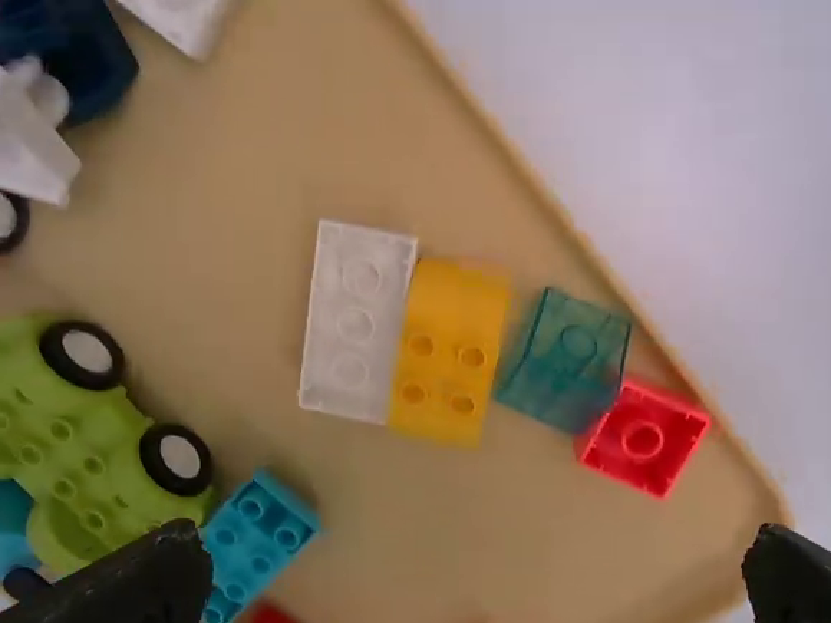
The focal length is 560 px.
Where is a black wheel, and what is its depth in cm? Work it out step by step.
Pixel: (177, 460)
Edge pixels: (148, 430), (206, 488)
Apparent size = sqrt((206 - 148)^2 + (488 - 430)^2) = 82 px
Actual size ≈ 2.9 cm
Depth = focal length * actual size / apparent size = 560 * 2.9 / 82 = 19.8 cm
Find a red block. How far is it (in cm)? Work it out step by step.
Pixel: (642, 444)
Edge pixels: (602, 417), (686, 458)
Apparent size = sqrt((686 - 602)^2 + (458 - 417)^2) = 93 px
Actual size ≈ 3.1 cm
Depth = focal length * actual size / apparent size = 560 * 3.1 / 93 = 18.7 cm
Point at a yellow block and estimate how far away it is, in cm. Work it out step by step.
Pixel: (457, 305)
Edge pixels: (433, 438), (464, 267)
Apparent size = sqrt((464 - 433)^2 + (438 - 267)^2) = 174 px
Actual size ≈ 5.7 cm
Depth = focal length * actual size / apparent size = 560 * 5.7 / 174 = 18.3 cm
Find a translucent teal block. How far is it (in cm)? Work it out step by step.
Pixel: (560, 376)
Edge pixels: (541, 421), (589, 303)
Apparent size = sqrt((589 - 541)^2 + (421 - 303)^2) = 127 px
Actual size ≈ 4.3 cm
Depth = focal length * actual size / apparent size = 560 * 4.3 / 127 = 19.0 cm
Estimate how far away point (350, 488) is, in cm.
21.8
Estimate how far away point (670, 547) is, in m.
0.21
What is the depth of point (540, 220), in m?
0.18
